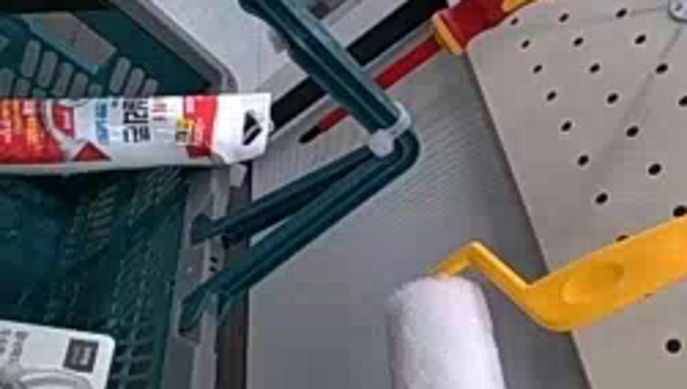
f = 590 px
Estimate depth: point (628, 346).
244 mm
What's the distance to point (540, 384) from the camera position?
291 mm
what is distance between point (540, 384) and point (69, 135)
267 mm
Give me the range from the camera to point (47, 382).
246 mm
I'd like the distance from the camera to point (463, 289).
227 mm
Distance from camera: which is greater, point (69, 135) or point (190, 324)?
point (69, 135)
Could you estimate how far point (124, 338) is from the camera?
279 mm
